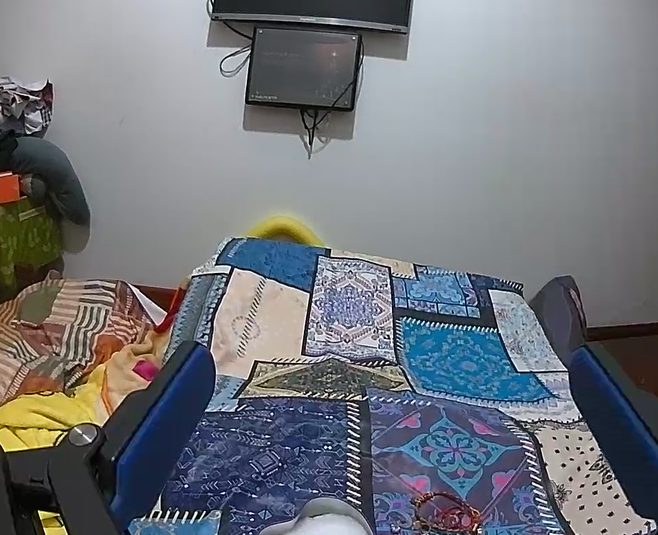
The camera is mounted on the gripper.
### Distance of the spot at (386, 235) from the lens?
Depth: 1.67 m.

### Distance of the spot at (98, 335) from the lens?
Depth: 0.95 m.

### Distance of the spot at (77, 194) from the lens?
Depth: 1.50 m.

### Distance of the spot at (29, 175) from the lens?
Depth: 1.29 m.

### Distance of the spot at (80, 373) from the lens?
Depth: 0.80 m.

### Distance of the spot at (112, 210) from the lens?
Depth: 1.62 m.

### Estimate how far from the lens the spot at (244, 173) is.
About 1.58 m.

